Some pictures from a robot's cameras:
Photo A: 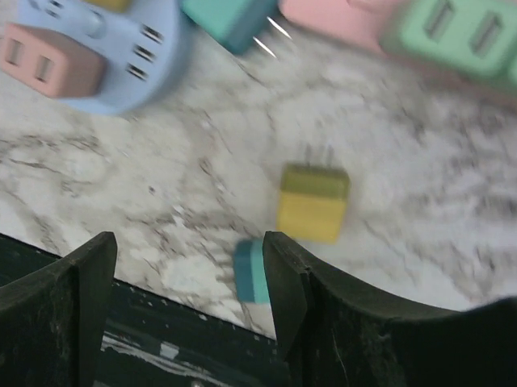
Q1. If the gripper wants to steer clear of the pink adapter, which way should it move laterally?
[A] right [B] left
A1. [B] left

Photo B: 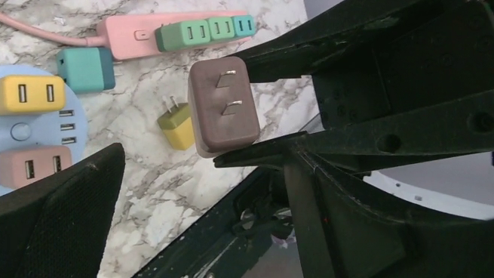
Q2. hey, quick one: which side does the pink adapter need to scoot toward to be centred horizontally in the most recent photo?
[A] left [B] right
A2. [B] right

